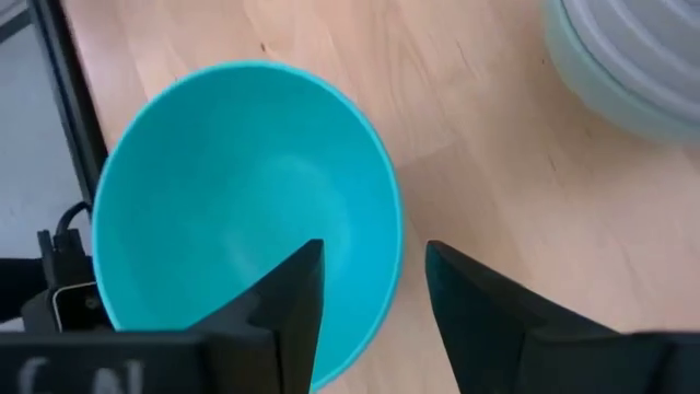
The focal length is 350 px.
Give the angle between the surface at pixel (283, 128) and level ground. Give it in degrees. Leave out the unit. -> 61
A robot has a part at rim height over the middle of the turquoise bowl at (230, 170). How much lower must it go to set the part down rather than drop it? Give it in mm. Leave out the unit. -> 65
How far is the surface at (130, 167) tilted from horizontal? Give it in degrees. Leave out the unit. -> 74
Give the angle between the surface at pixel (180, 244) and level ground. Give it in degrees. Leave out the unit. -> 61
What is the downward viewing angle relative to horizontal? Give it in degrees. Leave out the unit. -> 77
